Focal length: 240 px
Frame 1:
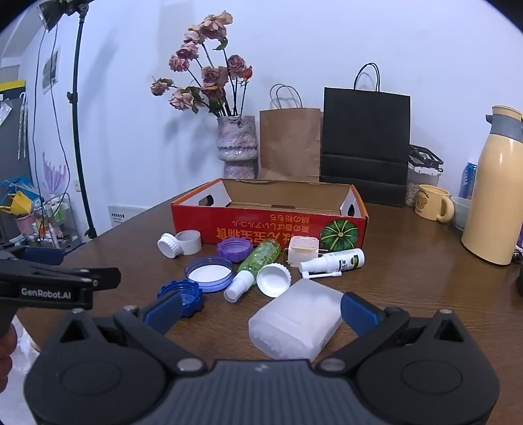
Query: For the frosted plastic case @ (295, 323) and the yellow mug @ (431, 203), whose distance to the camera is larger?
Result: the yellow mug
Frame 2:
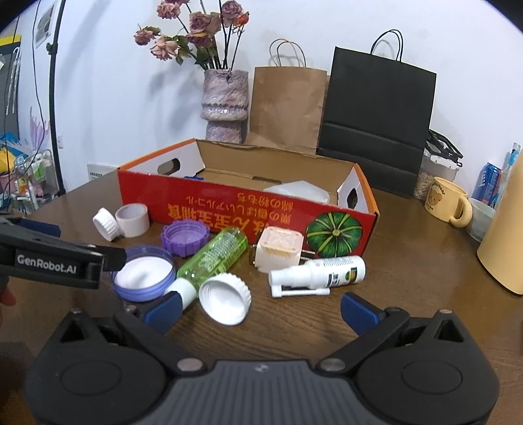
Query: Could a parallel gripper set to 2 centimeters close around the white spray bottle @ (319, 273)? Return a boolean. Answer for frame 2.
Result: false
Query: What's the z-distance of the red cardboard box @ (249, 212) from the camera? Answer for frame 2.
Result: 26.5 centimeters
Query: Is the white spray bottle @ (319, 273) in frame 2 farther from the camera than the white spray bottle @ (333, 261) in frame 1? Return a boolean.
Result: false
